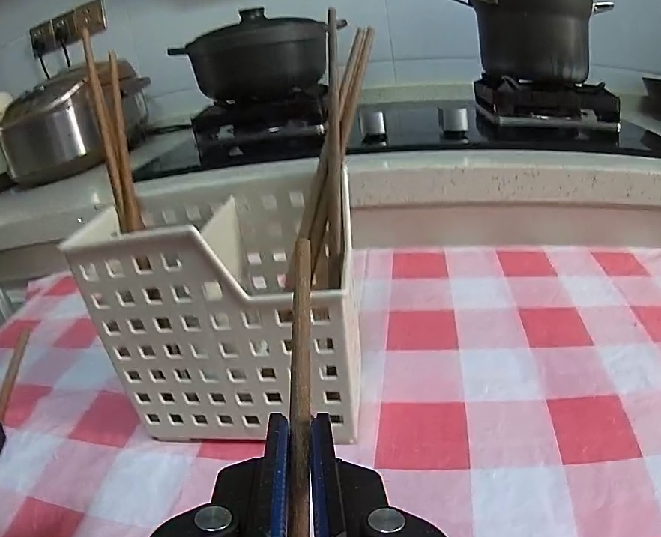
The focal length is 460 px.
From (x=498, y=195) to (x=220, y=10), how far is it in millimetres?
827

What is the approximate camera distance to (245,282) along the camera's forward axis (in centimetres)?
29.9

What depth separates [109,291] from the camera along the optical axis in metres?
0.226

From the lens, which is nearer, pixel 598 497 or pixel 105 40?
pixel 598 497

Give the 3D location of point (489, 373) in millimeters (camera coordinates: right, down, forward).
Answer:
(114, 72, 309)

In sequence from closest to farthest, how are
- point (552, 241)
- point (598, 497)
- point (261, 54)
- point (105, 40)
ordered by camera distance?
point (598, 497) → point (552, 241) → point (261, 54) → point (105, 40)

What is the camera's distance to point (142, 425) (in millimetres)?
296

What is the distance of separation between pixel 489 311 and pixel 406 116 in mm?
448

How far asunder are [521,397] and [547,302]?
0.128m

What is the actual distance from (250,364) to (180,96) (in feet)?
3.239

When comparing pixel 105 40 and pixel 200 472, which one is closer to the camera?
pixel 200 472

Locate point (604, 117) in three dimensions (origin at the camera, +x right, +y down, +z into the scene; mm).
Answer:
(420, -240, 593)

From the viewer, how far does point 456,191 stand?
0.459m

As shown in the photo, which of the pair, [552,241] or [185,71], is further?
[185,71]

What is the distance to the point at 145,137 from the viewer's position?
0.966 metres

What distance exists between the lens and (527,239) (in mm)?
482

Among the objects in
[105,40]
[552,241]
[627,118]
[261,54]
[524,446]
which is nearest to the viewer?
[524,446]

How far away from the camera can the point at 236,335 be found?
23.1cm

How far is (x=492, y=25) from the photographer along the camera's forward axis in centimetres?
62.0

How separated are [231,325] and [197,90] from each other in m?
0.966

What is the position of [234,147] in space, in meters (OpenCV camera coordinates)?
(-0.138, -0.179, 0.656)

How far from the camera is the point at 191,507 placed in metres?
0.230

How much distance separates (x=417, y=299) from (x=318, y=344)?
0.651 ft
